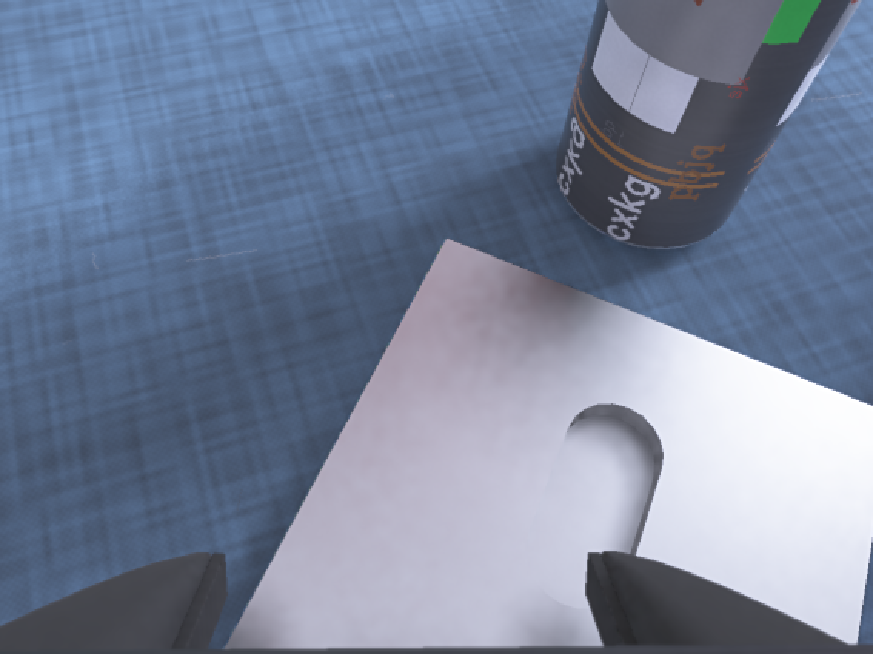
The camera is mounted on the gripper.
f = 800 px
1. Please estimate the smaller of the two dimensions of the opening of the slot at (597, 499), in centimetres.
2.3 cm
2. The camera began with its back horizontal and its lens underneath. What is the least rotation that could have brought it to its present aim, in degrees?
29 degrees
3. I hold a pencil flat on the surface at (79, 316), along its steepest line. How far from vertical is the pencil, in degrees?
90 degrees
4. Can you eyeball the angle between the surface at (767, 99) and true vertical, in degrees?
0 degrees
